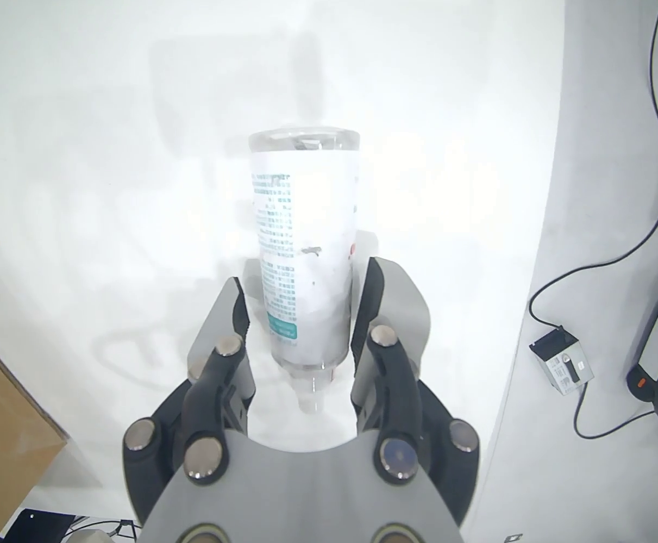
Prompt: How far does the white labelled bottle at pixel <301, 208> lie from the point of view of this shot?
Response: Its depth is about 8.6 cm.

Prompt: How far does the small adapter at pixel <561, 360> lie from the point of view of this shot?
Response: Its depth is about 89.5 cm.

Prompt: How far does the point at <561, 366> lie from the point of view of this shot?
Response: Its depth is about 90.7 cm.

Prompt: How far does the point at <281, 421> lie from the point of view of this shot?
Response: Its depth is about 18.7 cm.

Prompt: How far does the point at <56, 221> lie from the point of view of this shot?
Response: Its depth is about 12.3 cm.

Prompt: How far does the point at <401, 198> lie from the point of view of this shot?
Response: Its depth is about 12.3 cm.

